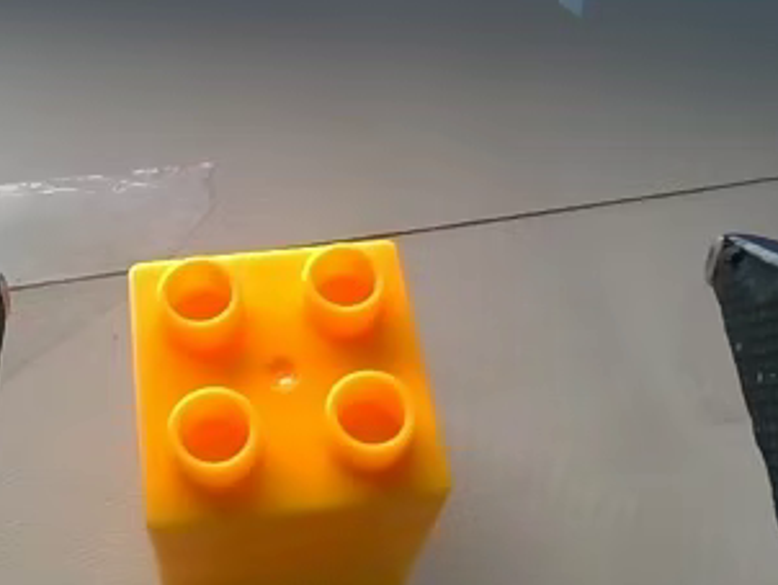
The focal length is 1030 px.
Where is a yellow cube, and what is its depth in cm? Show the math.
Position in the image: (284, 426)
Endpoints: (138, 445), (435, 408)
Apparent size = sqrt((435 - 138)**2 + (445 - 408)**2) = 299 px
Physical size ~ 3.0 cm
Depth = focal length * physical size / apparent size = 1030 * 3.0 / 299 = 10.3 cm
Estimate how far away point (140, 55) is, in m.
0.18
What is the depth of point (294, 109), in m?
0.17
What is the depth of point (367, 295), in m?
0.11
